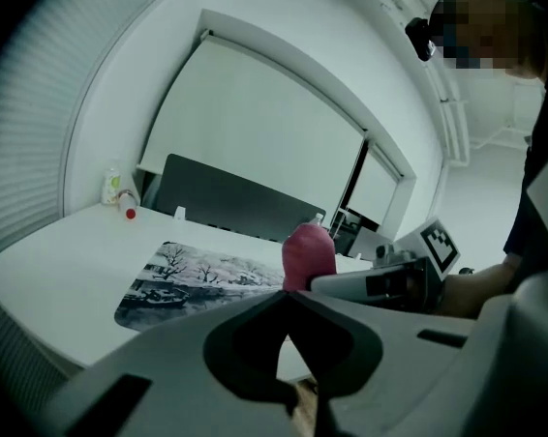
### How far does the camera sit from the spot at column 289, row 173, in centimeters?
86.6 cm

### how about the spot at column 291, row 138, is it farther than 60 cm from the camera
Yep

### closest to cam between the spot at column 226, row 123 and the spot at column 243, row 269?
The spot at column 243, row 269

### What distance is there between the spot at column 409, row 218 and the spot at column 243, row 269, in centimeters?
188.0 cm

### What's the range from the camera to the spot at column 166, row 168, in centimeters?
49.9 cm

